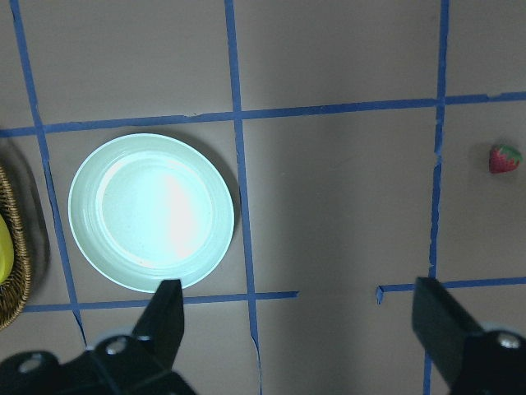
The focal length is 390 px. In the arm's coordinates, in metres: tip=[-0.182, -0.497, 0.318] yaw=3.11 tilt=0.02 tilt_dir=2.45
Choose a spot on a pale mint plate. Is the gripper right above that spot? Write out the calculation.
Pale mint plate: at (150, 210)
Going straight down, the gripper lands at: (281, 171)
Offset right in the image ≈ -0.162 m
Offset up in the image ≈ -0.044 m
Image right, in the arm's axes = (cos(yaw), sin(yaw)) = (cos(3.11), sin(3.11)) = (-1.000, 0.032)
Image up, in the arm's axes = (-sin(yaw), cos(yaw)) = (-0.032, -1.000)
Move = offset right × image right + offset up × image up = -0.162 × (-1.000, 0.032) + (-0.044) × (-0.032, -1.000) = (0.163, 0.039) m
Target = tip + move = (-0.182, -0.497) + (0.163, 0.039) = (-0.019, -0.458) m
Length of the move = √(0.163² + 0.039²) = 0.168 m
Lined up (within 0.02 m)? 0.168 ≥ 0.02, so no
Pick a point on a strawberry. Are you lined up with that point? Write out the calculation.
Strawberry: at (505, 158)
Going straight down, the gripper lands at: (281, 171)
Offset right in the image ≈ 0.256 m
Offset up in the image ≈ 0.014 m
Image right, in the arm's axes = (cos(yaw), sin(yaw)) = (cos(3.11), sin(3.11)) = (-1.000, 0.032)
Image up, in the arm's axes = (-sin(yaw), cos(yaw)) = (-0.032, -1.000)
Move = offset right × image right + offset up × image up = 0.256 × (-1.000, 0.032) + 0.014 × (-0.032, -1.000) = (-0.256, -0.006) m
Target = tip + move = (-0.182, -0.497) + (-0.256, -0.006) = (-0.438, -0.503) m
Length of the move = √((-0.256)² + (-0.006)²) = 0.256 m
Lined up (within 0.02 m)? 0.256 ≥ 0.02, so no
